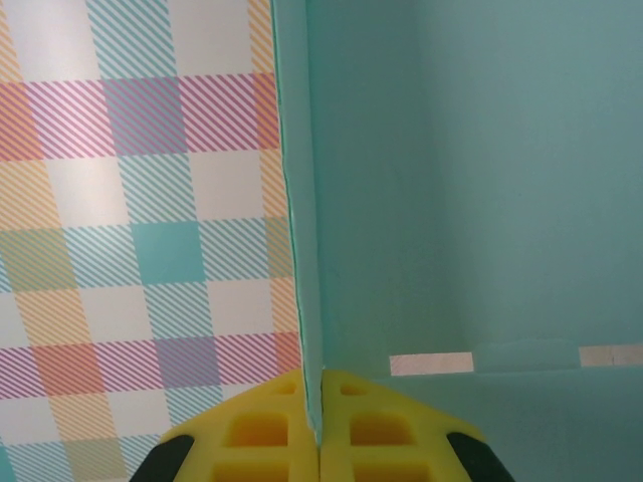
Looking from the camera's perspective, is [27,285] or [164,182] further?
[27,285]

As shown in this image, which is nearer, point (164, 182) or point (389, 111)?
point (389, 111)

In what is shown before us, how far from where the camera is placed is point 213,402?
0.612 meters

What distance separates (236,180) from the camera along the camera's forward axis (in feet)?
1.639

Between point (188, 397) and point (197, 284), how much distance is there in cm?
19.4

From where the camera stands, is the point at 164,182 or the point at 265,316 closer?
the point at 164,182

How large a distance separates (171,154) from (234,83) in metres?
0.116

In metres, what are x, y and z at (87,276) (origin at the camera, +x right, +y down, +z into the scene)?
(-0.309, 0.047, 0.532)

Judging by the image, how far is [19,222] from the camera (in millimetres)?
501

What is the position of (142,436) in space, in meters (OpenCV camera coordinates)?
(-0.278, 0.311, 0.627)

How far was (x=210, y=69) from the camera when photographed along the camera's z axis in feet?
1.494

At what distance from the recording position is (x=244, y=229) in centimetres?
52.2

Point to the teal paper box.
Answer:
(452,201)

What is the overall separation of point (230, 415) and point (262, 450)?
0.040ft

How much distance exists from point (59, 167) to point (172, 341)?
0.905 feet

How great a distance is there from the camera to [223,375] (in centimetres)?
59.6

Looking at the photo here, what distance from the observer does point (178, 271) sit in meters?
0.537

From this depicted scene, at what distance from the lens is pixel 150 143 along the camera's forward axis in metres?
0.479
